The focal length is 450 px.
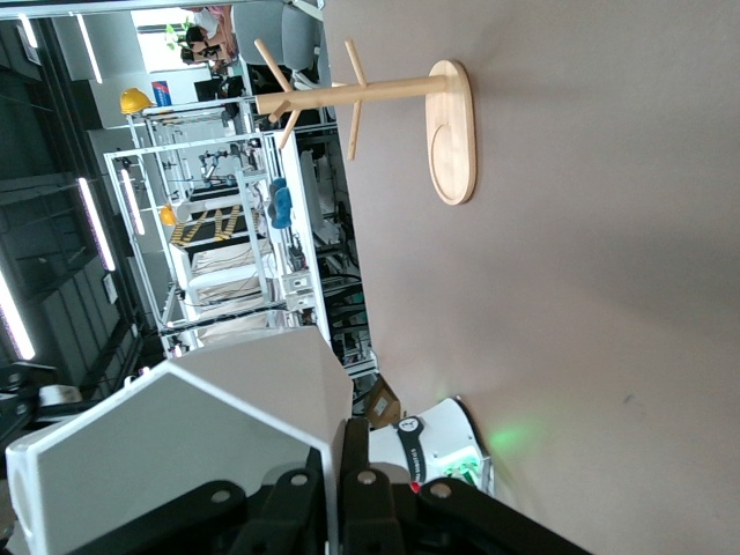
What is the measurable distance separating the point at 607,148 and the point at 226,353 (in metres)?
0.420

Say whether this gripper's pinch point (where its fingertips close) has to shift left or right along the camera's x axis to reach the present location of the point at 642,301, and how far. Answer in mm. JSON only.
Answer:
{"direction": "right", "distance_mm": 275}

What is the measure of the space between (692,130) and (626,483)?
393 mm

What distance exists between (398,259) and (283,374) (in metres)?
0.985

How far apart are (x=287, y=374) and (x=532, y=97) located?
0.485m

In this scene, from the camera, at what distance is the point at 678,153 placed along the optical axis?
0.367 m

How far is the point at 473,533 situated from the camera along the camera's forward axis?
95 mm

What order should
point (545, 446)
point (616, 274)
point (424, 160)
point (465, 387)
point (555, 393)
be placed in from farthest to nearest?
point (465, 387) > point (424, 160) > point (545, 446) > point (555, 393) > point (616, 274)

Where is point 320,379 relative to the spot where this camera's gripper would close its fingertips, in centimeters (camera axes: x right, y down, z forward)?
(-0.9, -2.1, 0.7)

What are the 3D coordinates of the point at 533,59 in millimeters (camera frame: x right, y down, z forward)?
(183, -250, 505)

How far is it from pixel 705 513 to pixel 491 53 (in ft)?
1.839

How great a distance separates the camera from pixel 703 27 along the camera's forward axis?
328 millimetres

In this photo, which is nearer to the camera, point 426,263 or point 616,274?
point 616,274

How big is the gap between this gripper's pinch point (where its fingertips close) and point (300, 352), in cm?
4.1

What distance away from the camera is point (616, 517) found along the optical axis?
0.543 m

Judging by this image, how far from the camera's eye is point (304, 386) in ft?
0.529

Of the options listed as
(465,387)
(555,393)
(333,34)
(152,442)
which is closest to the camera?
(152,442)

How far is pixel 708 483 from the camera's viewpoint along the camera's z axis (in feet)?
1.345

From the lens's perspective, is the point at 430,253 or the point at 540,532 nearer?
the point at 540,532

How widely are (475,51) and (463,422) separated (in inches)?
27.00

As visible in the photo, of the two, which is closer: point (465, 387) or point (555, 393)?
point (555, 393)

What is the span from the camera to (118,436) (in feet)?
0.522

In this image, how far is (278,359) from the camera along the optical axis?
0.571 ft

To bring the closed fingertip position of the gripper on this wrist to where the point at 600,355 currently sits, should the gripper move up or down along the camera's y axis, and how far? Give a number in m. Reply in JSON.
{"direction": "down", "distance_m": 0.028}

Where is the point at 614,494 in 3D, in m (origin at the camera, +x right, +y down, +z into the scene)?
(0.293, 0.261, 0.538)

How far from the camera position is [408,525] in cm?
10.7

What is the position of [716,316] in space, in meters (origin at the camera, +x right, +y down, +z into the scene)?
(0.284, 0.031, 0.366)
